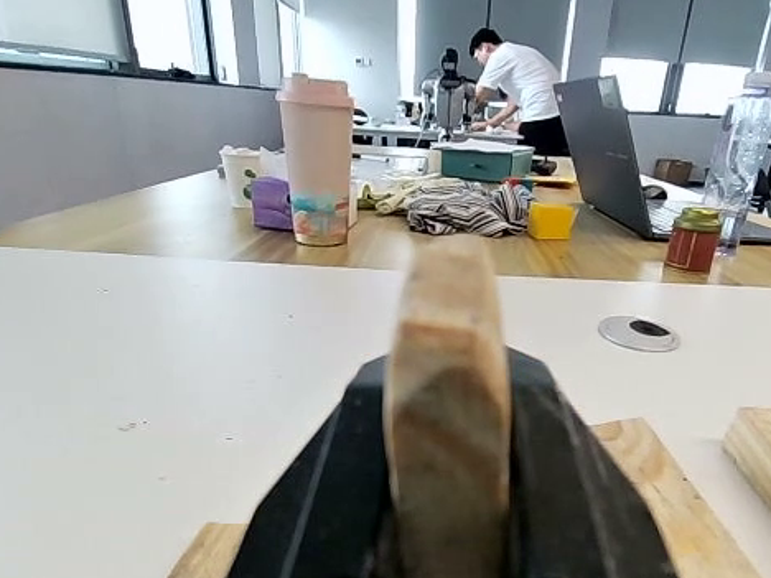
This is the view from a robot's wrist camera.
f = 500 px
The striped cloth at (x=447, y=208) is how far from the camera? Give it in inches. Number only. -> 25.2
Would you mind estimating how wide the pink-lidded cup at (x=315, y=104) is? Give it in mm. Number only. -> 66
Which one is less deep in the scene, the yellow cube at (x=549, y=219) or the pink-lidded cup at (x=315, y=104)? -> pink-lidded cup
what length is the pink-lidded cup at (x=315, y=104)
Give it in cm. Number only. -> 16.7
